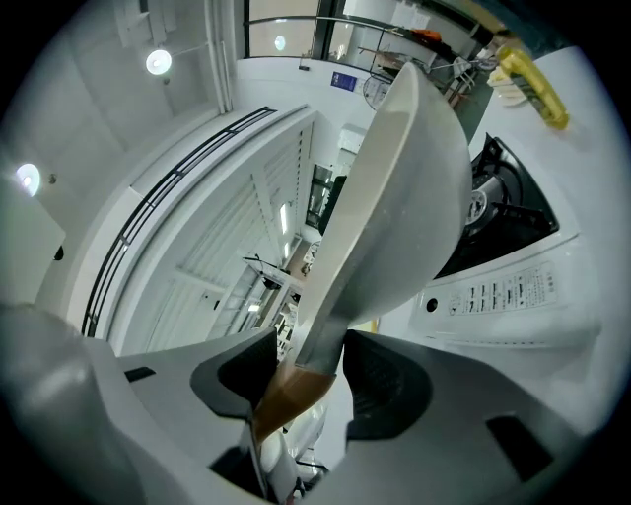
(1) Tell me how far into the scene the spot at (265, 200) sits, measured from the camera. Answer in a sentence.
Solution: The camera is 3.01 m from the spot at (265, 200).
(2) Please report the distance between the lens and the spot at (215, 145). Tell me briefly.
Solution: Around 2.03 m.
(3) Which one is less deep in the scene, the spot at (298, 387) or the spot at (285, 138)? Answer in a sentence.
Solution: I'd say the spot at (298, 387).
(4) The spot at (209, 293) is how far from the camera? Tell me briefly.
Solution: Roughly 2.66 m.
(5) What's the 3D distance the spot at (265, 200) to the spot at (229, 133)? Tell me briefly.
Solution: Somewhere around 1.57 m.
